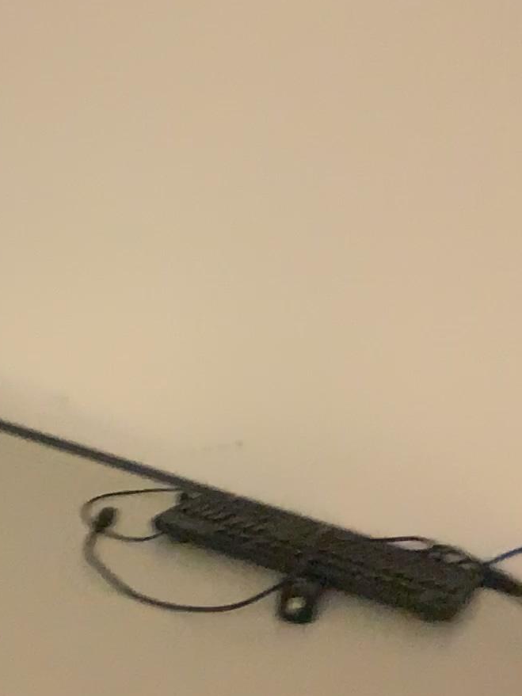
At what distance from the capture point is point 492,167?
1.83 meters

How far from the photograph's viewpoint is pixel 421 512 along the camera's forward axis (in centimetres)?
199

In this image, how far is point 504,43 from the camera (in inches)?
70.2

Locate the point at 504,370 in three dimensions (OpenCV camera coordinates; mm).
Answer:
(353, 32, 1883)

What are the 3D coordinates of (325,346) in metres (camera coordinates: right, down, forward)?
(0.10, 0.00, 2.01)

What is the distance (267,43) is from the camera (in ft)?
6.42

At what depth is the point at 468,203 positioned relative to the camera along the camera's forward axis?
1.86m

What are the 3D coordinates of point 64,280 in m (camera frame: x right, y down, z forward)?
(-0.35, -0.12, 2.24)

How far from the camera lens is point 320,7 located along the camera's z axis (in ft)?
6.24

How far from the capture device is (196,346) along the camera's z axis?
2.13 meters

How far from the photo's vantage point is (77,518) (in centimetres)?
192

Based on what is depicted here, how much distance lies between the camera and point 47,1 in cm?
214
